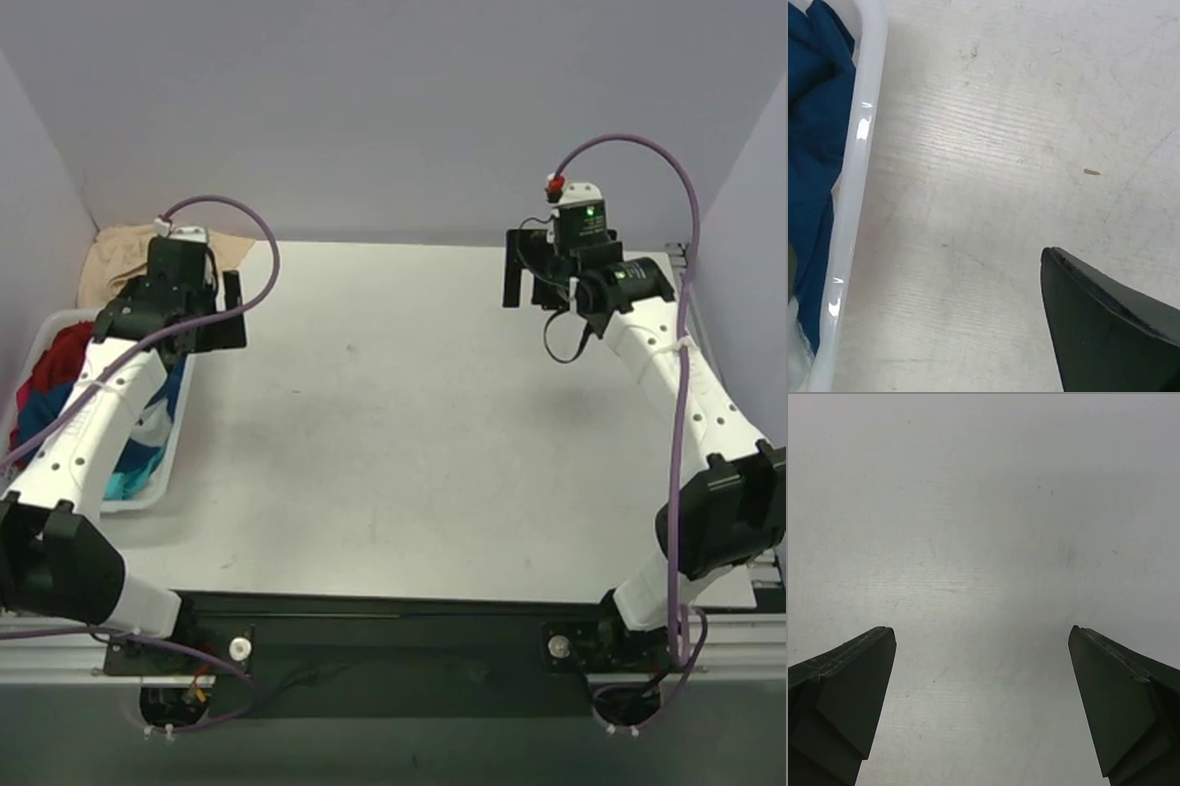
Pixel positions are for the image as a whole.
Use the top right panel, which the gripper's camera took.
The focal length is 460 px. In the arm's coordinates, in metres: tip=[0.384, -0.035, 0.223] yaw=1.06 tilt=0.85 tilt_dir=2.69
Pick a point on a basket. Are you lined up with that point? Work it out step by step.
Basket: at (865, 116)
Going straight down, the gripper lands at: (944, 215)
Offset right in the image ~ -0.038 m
Offset up in the image ~ 0.060 m
Image right, in the arm's axes = (cos(yaw), sin(yaw)) = (cos(1.06), sin(1.06)) = (0.489, 0.872)
Image up, in the arm's axes = (-sin(yaw), cos(yaw)) = (-0.872, 0.489)
Move = offset right * image right + offset up * image up = -0.038 * (0.489, 0.872) + 0.060 * (-0.872, 0.489) = (-0.071, -0.004) m
New position = tip + move = (0.384, -0.035) + (-0.071, -0.004) = (0.313, -0.039) m
Distance to move = sqrt((-0.071)**2 + (-0.004)**2) = 0.071 m
Lined up (within 0.02 m)? 0.071 >= 0.02, so no
